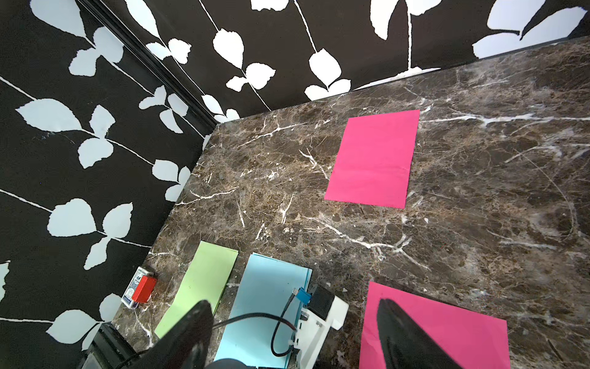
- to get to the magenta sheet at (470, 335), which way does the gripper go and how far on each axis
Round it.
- 8 in right, 7 in down, 3 in forward
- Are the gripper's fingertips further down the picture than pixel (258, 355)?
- no
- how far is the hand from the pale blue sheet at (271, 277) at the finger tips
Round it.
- 13 in
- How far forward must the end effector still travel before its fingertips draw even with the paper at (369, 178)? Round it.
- 12 in
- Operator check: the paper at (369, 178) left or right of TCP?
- right
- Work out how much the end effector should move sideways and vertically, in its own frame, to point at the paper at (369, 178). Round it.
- 6 in right, 3 in down
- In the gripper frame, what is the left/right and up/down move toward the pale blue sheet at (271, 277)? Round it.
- 2 in left, 9 in down
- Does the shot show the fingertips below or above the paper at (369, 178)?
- below
